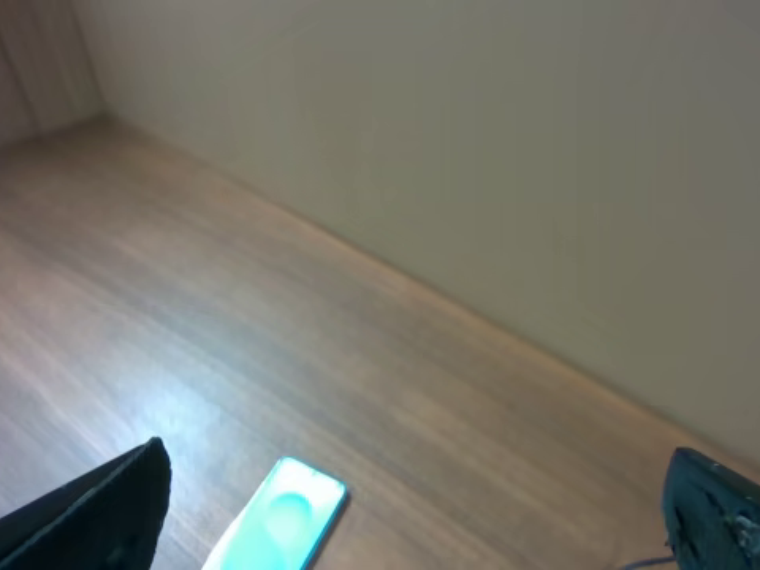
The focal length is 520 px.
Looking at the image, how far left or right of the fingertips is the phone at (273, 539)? Left 4.8 inches.
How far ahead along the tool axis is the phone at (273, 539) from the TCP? ~8.8 inches.
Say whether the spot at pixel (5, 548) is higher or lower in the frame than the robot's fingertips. Lower.
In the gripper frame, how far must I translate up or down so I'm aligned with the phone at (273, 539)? Down 11.6 inches.
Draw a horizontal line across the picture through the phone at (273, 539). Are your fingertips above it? Yes.
